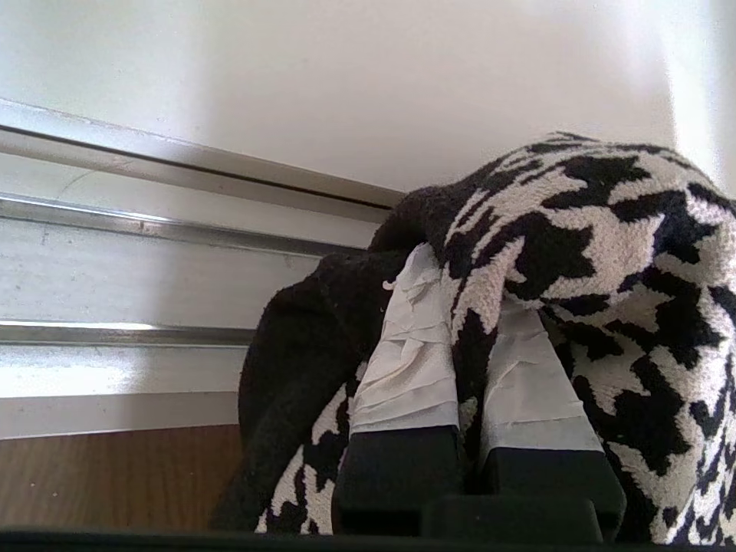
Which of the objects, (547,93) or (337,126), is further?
(547,93)

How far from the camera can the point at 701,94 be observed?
46.7cm

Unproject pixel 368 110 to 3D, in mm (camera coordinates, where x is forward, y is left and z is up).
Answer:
(256, -1, 85)

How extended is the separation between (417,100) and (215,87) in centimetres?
11.0

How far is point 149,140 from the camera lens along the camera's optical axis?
0.201m

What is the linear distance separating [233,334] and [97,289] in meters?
0.052

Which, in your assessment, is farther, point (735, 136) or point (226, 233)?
point (735, 136)

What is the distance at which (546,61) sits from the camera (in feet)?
1.113

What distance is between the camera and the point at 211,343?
0.204 metres

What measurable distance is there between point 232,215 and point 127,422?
0.299 ft

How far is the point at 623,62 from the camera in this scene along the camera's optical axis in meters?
0.395

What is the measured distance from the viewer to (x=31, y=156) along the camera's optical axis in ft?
0.596

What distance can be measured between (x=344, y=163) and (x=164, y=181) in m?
0.082

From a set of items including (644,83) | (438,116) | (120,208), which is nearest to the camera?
(120,208)

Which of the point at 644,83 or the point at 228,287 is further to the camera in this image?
the point at 644,83

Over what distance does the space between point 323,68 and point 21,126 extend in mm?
126

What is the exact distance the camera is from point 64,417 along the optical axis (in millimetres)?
189

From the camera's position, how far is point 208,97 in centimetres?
21.3

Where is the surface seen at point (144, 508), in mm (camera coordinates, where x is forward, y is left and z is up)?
(222, 97, -101)

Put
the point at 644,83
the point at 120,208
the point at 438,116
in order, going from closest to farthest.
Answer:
the point at 120,208, the point at 438,116, the point at 644,83

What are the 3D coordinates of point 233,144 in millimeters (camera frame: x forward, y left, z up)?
(218, 57, 56)

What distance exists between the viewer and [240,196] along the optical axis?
0.714 feet
